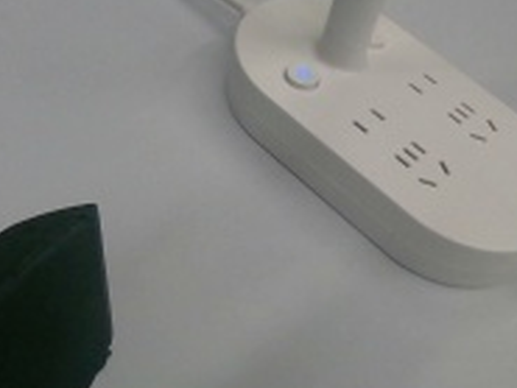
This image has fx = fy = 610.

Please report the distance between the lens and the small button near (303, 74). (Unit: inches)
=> The camera is separated from the small button near (303, 74) by 10.8 inches.
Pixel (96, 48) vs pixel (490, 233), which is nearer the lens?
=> The nearer to the camera, of pixel (96, 48) and pixel (490, 233), is pixel (490, 233).
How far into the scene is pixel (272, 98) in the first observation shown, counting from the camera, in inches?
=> The depth of pixel (272, 98) in the first observation shown is 10.4 inches.
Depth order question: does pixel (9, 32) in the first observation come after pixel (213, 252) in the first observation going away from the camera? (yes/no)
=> yes
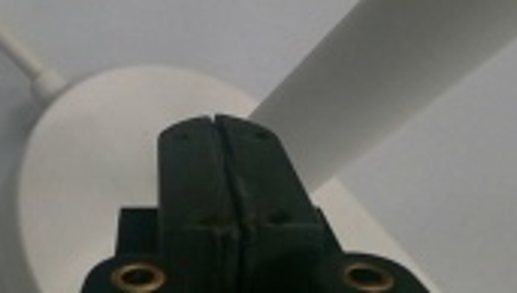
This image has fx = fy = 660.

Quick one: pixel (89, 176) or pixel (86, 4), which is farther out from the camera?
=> When pixel (86, 4) and pixel (89, 176) are compared by camera distance, the farther is pixel (86, 4).
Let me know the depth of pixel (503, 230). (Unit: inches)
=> From the lens, pixel (503, 230) is about 11.4 inches away.
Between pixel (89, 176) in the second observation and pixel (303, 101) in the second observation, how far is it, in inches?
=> The distance of pixel (303, 101) in the second observation from pixel (89, 176) in the second observation is about 2.4 inches.
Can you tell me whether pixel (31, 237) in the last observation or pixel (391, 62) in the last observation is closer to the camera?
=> For pixel (31, 237) in the last observation versus pixel (391, 62) in the last observation, closer to the camera is pixel (391, 62) in the last observation.
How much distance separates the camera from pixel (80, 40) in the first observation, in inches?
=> Measured from the camera, pixel (80, 40) in the first observation is 12.2 inches away.
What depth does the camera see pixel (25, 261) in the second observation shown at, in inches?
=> Pixel (25, 261) in the second observation shown has a depth from the camera of 5.5 inches.
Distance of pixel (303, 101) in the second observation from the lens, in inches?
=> By my estimate, pixel (303, 101) in the second observation is 5.0 inches from the camera.
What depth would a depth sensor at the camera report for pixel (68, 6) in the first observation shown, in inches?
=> Pixel (68, 6) in the first observation shown lies at roughly 12.7 inches from the camera.
